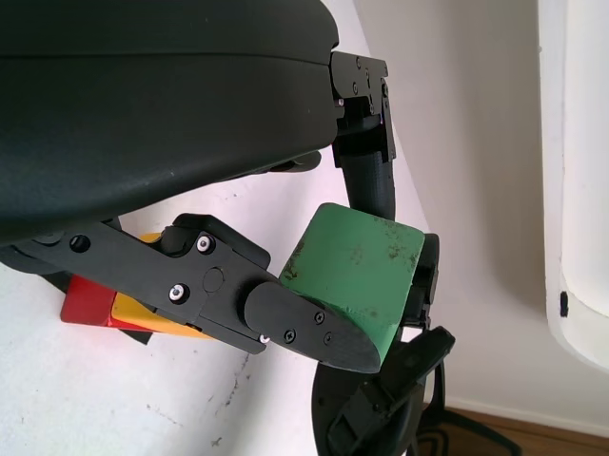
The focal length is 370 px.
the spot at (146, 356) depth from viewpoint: 26.6 centimetres.
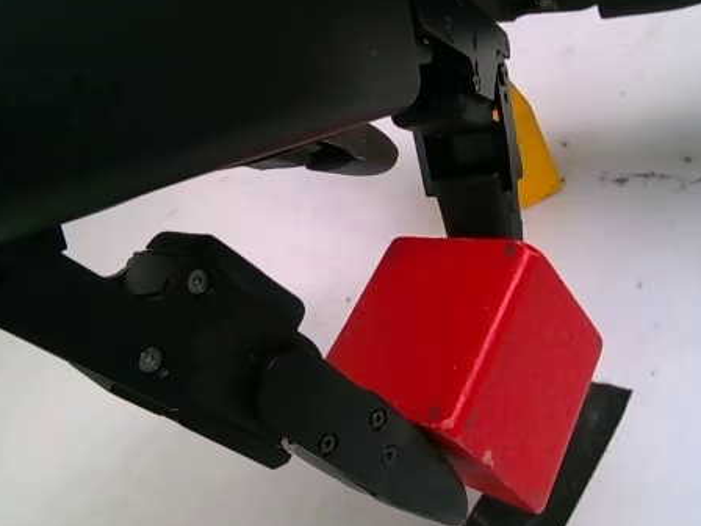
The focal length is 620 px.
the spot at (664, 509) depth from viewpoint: 18.3 centimetres.
